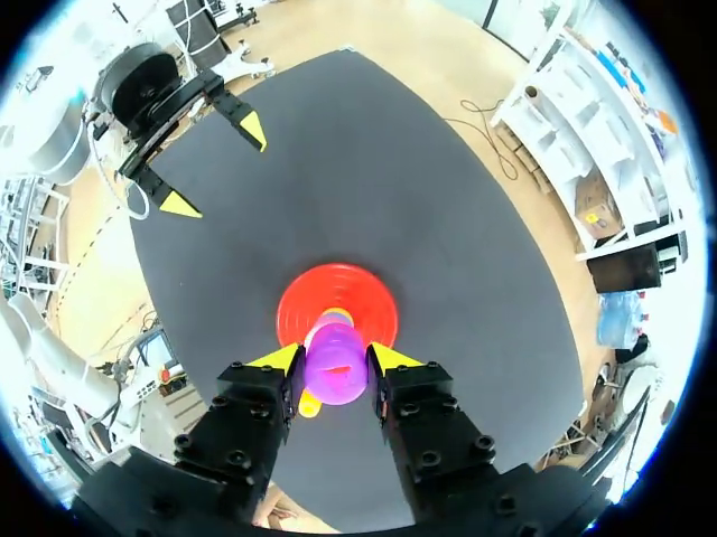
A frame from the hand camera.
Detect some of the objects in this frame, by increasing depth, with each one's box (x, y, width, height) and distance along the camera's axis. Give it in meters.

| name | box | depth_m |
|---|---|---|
| yellow plastic object | [159, 190, 44, 28] | 0.160 |
| yellow plastic object | [240, 111, 27, 41] | 0.179 |
| yellow plastic object | [298, 388, 25, 30] | 0.266 |
| red plate | [276, 263, 122, 84] | 0.314 |
| cardboard box | [515, 147, 24, 26] | 1.105 |
| cardboard box | [495, 123, 27, 29] | 1.139 |

